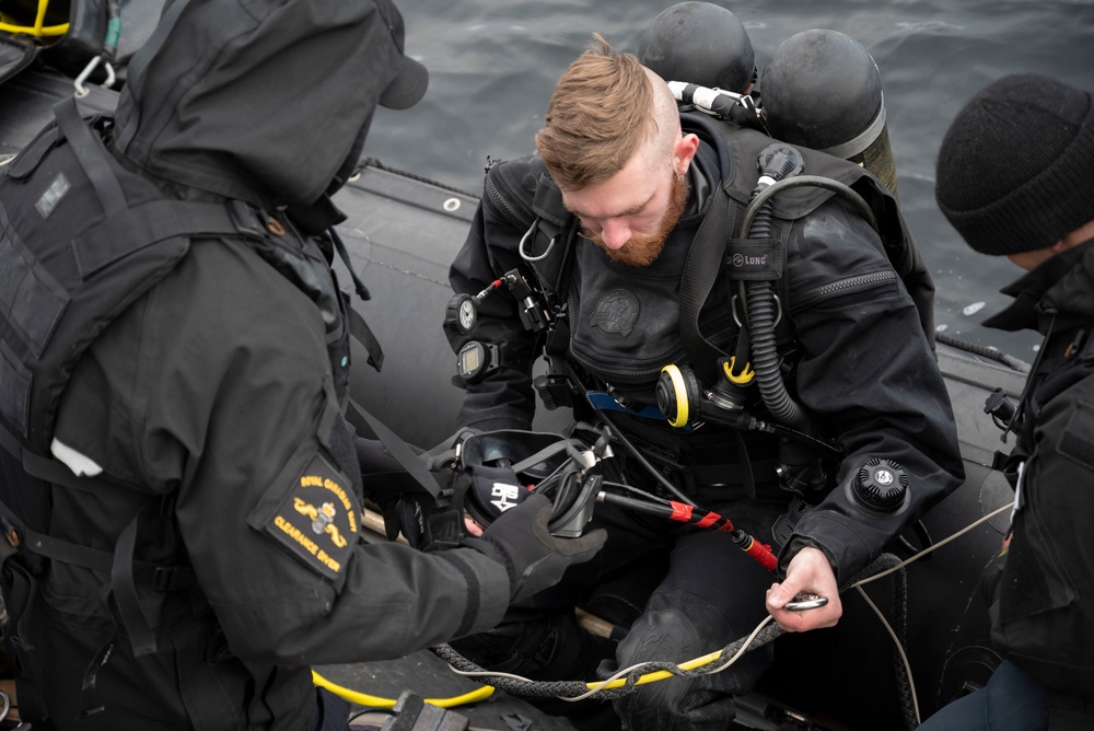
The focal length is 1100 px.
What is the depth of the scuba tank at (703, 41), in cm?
316.4
